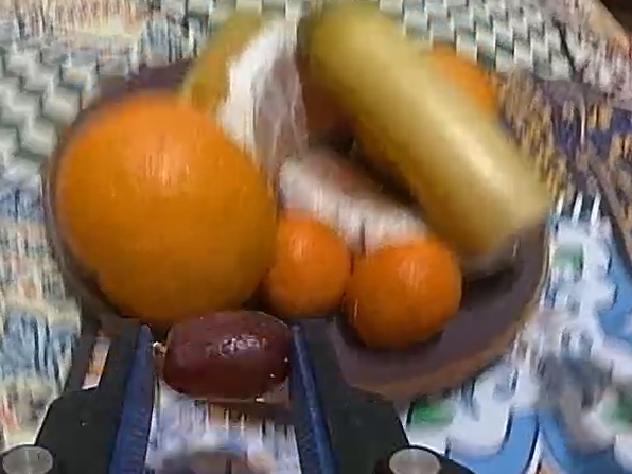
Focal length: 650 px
### In the camera's image, would moving the yellow-green cylindrical fruit @ (479,193) straight to the right head it toward the large orange @ (161,207)?
no

### Where, left or right, would the dark round plate @ (491,313) be in a left-right mirrored copy of the picture?
left

